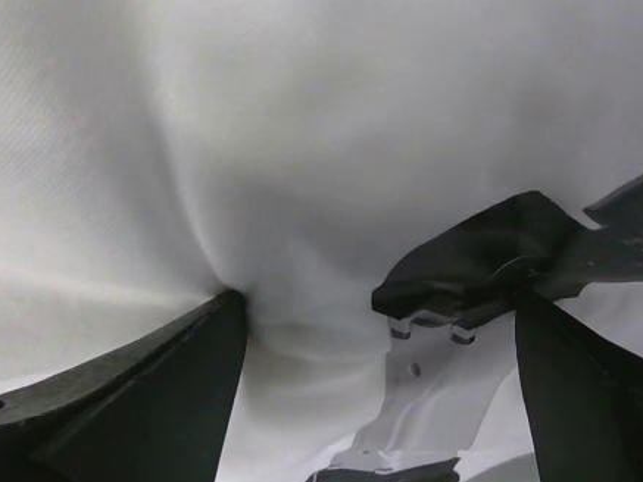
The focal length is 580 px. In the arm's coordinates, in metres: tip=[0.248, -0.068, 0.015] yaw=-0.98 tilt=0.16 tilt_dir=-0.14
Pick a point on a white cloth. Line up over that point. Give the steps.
White cloth: pixel (196, 87)
Spot straight below the gripper: (378, 302)
Error right in the image: about -0.029 m
Error up in the image: about 0.068 m
Image right, in the arm's axes = (cos(yaw), sin(yaw)) = (cos(-0.98), sin(-0.98)) = (0.557, -0.830)
Image up, in the arm's axes = (-sin(yaw), cos(yaw)) = (0.830, 0.557)
Move = error right * image right + error up * image up = -0.029 * (0.557, -0.830) + 0.068 * (0.830, 0.557) = (0.040, 0.062) m
New position = tip + move = (0.248, -0.068) + (0.040, 0.062) = (0.288, -0.006) m
Distance to move = sqrt(0.040^2 + 0.062^2) = 0.074 m
Lined up before the move (within 0.02 m)? 0.074 >= 0.02, so no
